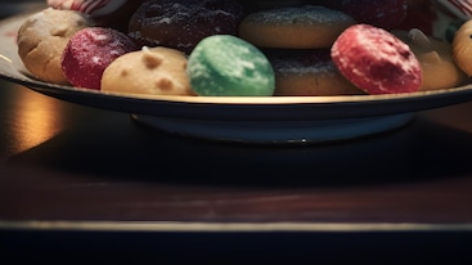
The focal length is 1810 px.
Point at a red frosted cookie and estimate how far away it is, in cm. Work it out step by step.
Pixel: (376, 61)
Edge pixels: (335, 40), (421, 82)
Size in pixels = sqrt((421 - 335)^2 + (82 - 40)^2) = 96 px
Physical size: about 4.4 cm
Depth = focal length * physical size / size in pixels = 1810 * 4.4 / 96 = 83.0 cm
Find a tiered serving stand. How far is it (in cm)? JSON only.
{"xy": [270, 111], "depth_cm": 80.1}
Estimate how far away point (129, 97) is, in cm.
80.0
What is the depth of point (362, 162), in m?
0.83
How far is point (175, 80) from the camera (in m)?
0.83
